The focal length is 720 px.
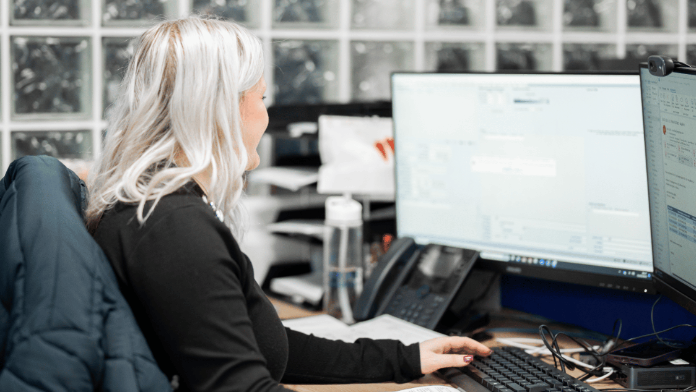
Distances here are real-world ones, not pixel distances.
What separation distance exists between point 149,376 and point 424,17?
1869 mm

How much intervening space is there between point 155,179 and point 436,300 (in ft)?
2.49

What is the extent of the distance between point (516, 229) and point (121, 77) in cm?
120

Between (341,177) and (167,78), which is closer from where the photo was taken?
(167,78)

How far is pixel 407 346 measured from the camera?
4.02 ft

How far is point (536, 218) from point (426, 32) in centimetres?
114

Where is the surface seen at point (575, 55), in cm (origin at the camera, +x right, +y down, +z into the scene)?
(84, -52, 270)

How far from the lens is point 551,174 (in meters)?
1.44

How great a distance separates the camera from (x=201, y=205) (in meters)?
0.92

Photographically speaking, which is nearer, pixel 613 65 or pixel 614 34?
pixel 613 65

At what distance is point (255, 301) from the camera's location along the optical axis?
102 centimetres

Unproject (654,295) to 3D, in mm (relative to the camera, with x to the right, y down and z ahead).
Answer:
(585, 190, 1385)

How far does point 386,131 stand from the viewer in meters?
1.85

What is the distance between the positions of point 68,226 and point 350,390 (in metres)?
0.56

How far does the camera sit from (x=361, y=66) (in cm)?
238

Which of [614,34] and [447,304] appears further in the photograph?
[614,34]

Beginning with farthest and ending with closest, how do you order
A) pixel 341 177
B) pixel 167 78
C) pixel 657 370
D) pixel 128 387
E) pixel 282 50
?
pixel 282 50 → pixel 341 177 → pixel 657 370 → pixel 167 78 → pixel 128 387

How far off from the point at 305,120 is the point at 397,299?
0.63m

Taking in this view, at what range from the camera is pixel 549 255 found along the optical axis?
1470mm

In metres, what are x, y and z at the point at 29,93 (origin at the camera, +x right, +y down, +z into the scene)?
(-0.87, -0.28, 1.98)

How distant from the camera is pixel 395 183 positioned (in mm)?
1670

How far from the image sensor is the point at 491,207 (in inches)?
60.2

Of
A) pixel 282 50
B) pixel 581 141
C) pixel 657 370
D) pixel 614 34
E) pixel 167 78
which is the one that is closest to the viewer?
pixel 167 78
